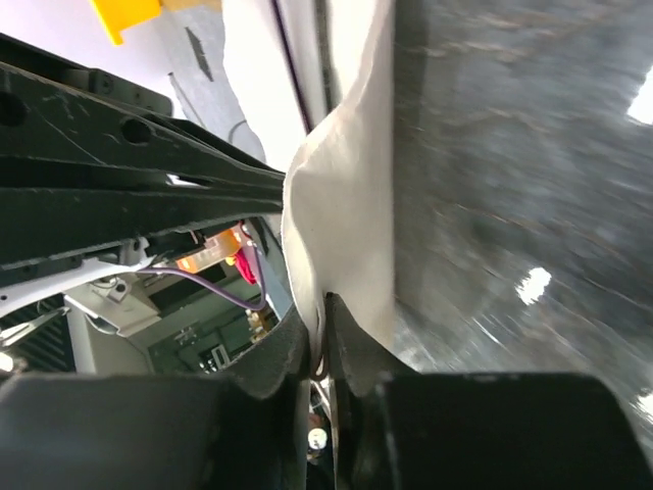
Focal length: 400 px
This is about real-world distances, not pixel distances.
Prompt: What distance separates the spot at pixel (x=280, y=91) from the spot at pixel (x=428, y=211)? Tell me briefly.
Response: About 0.094 m apart.

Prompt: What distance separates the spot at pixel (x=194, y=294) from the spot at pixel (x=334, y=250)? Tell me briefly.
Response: About 5.932 m apart.

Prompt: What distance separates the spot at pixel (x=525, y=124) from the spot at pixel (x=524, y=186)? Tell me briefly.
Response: About 0.014 m apart.

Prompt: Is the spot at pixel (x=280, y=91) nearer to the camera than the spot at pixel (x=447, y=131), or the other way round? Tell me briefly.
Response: That's the spot at pixel (x=447, y=131).

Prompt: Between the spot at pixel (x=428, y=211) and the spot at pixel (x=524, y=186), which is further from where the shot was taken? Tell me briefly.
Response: The more distant is the spot at pixel (x=428, y=211).

